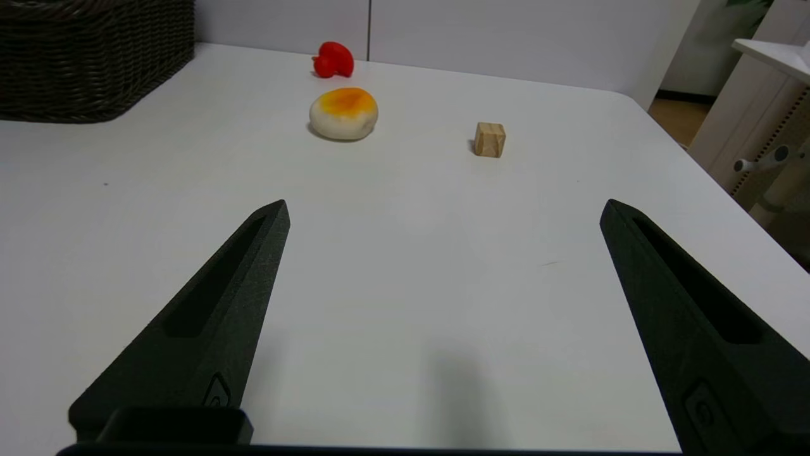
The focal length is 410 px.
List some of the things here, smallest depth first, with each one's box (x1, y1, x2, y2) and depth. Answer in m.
1. dark brown wicker basket: [0, 0, 194, 123]; 0.337 m
2. white and orange bun: [309, 87, 378, 140]; 0.386 m
3. wooden cube: [475, 122, 506, 158]; 0.393 m
4. red toy: [313, 42, 354, 78]; 0.532 m
5. white cabinet: [370, 0, 697, 106]; 0.586 m

